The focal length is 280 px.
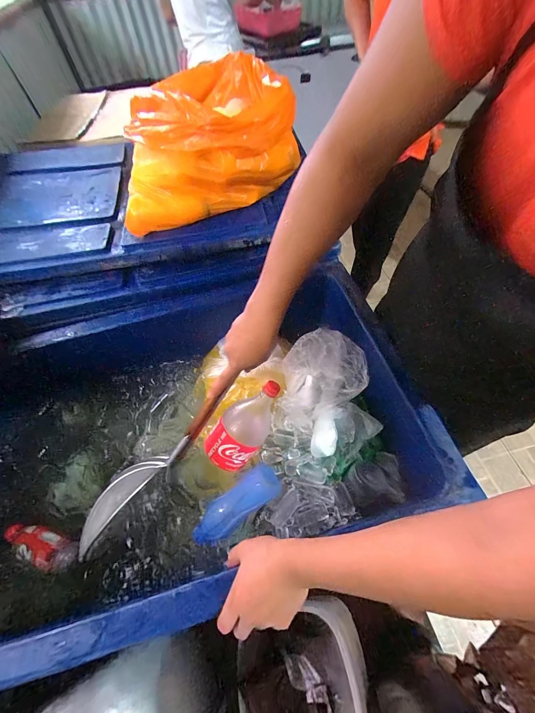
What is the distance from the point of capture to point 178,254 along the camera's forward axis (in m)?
0.644

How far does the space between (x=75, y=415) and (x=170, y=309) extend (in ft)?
1.156

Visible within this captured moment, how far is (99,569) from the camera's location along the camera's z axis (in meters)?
0.550

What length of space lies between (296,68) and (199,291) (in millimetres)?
1986

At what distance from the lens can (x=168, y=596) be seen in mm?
382

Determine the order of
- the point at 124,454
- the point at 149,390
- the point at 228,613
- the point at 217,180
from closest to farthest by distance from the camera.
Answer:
1. the point at 228,613
2. the point at 217,180
3. the point at 124,454
4. the point at 149,390

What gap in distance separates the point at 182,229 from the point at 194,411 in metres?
0.433

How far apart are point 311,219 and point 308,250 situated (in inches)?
1.36

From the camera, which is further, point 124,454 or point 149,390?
point 149,390

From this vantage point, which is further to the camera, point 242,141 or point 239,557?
point 242,141

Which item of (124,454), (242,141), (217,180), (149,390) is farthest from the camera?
(149,390)

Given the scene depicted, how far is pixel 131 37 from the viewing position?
129.2cm

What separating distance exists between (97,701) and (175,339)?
0.637 meters

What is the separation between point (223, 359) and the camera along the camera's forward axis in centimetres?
75.3

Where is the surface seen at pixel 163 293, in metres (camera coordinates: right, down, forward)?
(-0.248, -0.150, 0.673)

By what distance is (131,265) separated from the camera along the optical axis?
2.097ft

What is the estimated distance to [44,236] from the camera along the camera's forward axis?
0.669m

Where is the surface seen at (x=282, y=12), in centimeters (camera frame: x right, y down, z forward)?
(10.0, -226.9, 186.0)

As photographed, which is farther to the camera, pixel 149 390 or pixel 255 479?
pixel 149 390

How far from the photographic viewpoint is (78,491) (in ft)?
2.052

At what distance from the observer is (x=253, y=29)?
1.774 metres

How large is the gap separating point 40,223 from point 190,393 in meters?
0.556

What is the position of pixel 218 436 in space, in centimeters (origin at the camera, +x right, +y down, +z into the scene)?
(-9.9, 16.3, 57.2)
